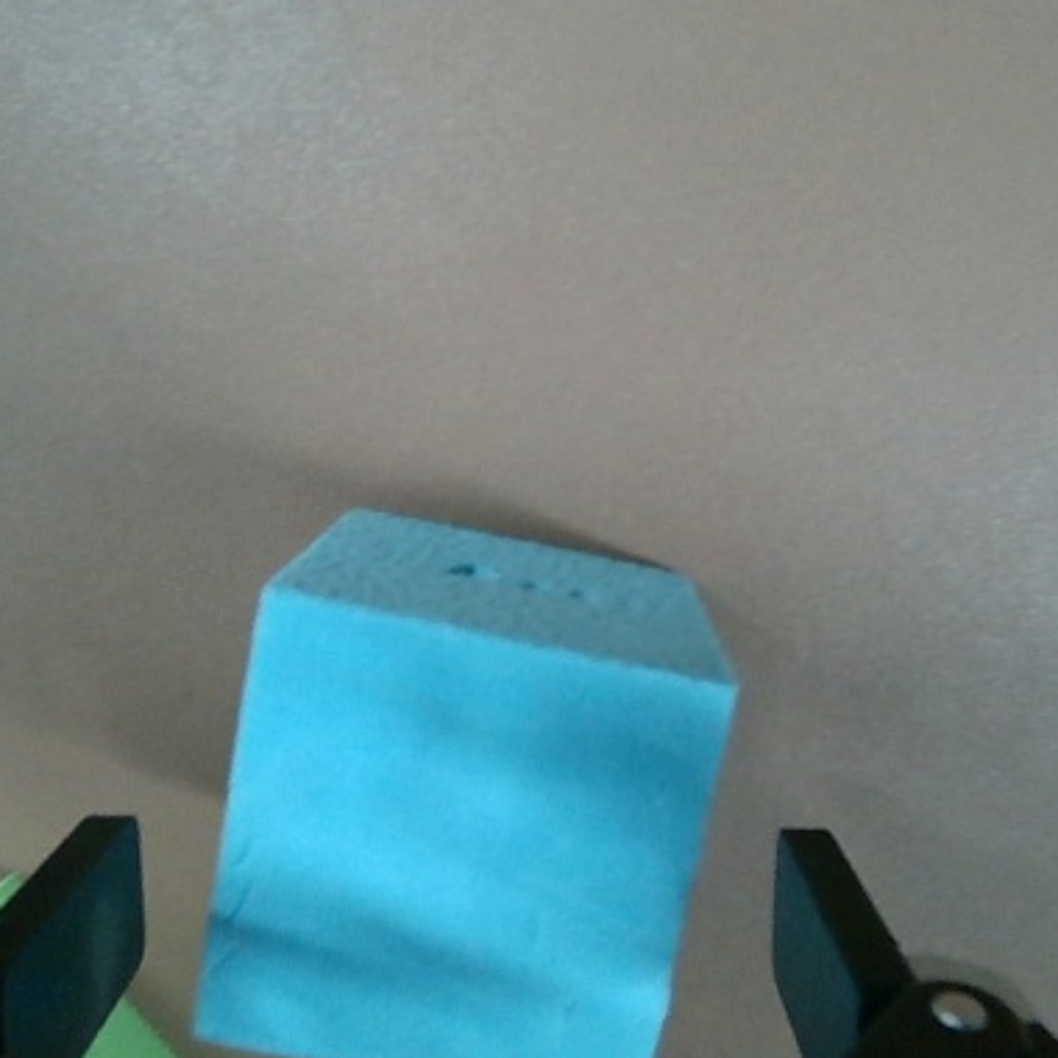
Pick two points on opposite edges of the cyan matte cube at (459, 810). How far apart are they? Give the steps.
Physical size ≈ 5.9 cm
Endpoints: (233, 765), (698, 858)
Apparent size = √((698 − 233)² + (858 − 765)²) = 474 px
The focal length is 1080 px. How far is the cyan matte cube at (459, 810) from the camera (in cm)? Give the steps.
Distance from the camera = focal length × physical size ÷ apparent size = 1080 × 5.9 ÷ 474 = 13.4 cm
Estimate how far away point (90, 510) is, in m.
0.189
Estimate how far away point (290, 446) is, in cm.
18.7
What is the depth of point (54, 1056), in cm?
11.5
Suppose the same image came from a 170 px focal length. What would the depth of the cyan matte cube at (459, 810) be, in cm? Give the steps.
Distance from the camera = focal length × physical size ÷ apparent size = 170 × 5.9 ÷ 474 = 2.1 cm
